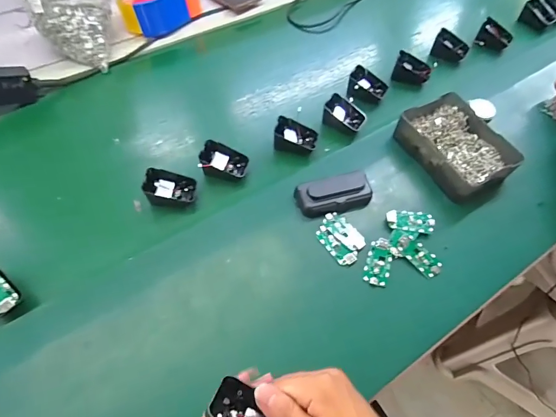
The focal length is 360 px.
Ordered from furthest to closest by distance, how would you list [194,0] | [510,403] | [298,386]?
[510,403]
[194,0]
[298,386]

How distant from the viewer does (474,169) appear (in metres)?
0.528

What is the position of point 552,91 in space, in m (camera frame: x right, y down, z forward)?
(0.508, -0.215, 0.673)

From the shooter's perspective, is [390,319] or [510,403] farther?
[510,403]

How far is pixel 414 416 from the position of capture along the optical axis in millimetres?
1005

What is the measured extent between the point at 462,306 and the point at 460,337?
2.325 ft

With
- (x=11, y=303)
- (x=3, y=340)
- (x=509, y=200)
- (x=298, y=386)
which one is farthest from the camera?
(x=509, y=200)

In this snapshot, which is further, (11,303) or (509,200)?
(509,200)

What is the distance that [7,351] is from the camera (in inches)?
17.80

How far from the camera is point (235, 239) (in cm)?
47.7

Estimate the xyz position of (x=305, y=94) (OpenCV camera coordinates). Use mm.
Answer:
(50, -203, 660)

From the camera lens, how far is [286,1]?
32.98 inches

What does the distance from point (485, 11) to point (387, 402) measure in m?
1.455

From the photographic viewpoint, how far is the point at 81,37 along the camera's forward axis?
65.4cm

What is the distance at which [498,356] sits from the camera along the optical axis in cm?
91.1

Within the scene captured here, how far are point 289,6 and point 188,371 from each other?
752 millimetres

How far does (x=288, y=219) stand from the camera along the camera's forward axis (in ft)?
1.635

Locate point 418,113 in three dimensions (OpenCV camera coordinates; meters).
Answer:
(0.226, -0.151, 0.587)

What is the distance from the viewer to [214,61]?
2.662 feet

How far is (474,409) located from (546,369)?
29.5 centimetres

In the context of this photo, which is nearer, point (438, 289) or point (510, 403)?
point (438, 289)

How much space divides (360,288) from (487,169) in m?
0.271

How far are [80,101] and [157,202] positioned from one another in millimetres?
349
